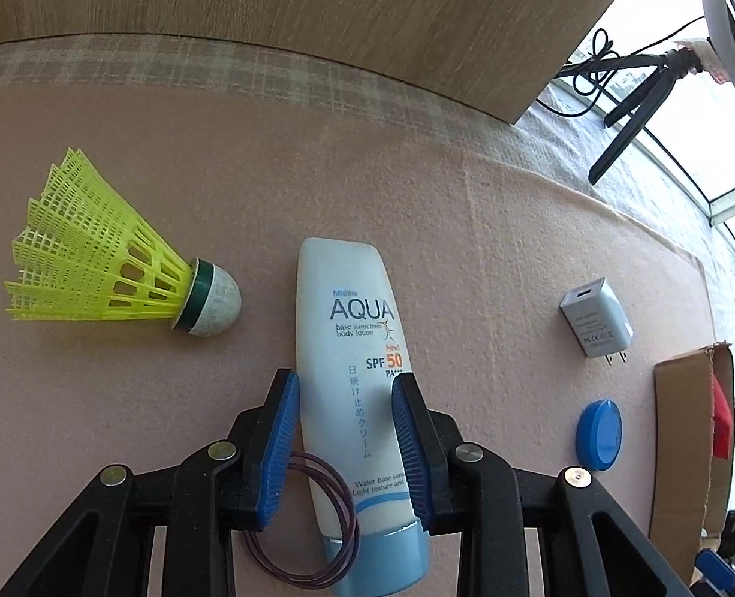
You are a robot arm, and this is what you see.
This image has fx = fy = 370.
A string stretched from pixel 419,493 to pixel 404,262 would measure five inches.
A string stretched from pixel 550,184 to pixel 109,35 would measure thirteen inches.
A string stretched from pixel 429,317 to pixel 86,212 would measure six inches.
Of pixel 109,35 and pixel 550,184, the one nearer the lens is pixel 109,35.
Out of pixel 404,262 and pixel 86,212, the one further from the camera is pixel 404,262.
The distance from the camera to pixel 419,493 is three inches.
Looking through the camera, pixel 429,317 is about seven inches away.
